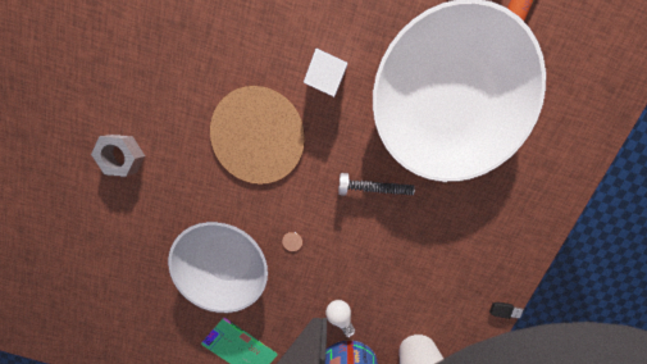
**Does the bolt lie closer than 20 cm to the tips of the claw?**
no

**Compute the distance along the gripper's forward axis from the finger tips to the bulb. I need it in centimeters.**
24.1 cm.

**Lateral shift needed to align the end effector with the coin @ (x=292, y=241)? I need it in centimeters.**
Around 9.0 cm to the left.

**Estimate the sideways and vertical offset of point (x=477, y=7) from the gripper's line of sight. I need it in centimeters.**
Needs 7.7 cm to the right and 15.4 cm up to point at point (x=477, y=7).

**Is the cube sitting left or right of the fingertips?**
left

